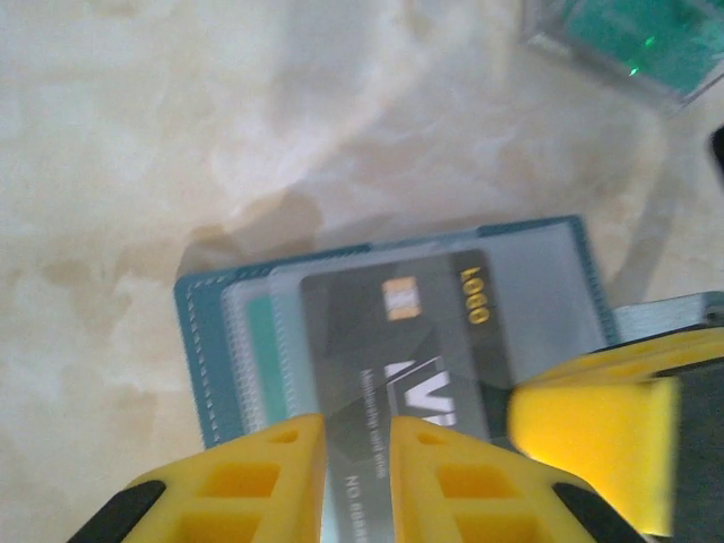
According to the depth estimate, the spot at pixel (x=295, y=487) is 6.3 centimeters from the camera.
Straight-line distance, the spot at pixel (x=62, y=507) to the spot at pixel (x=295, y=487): 7.6 centimeters.
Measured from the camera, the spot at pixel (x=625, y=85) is 21.3 centimeters away.
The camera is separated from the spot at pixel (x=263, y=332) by 11.9 centimeters.
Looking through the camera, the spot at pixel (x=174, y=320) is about 11.9 centimeters away.
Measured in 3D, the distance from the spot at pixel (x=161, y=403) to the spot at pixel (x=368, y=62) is 12.9 centimeters.
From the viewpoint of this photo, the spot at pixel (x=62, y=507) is 10.3 centimeters away.
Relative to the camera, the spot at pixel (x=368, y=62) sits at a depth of 15.7 centimeters.
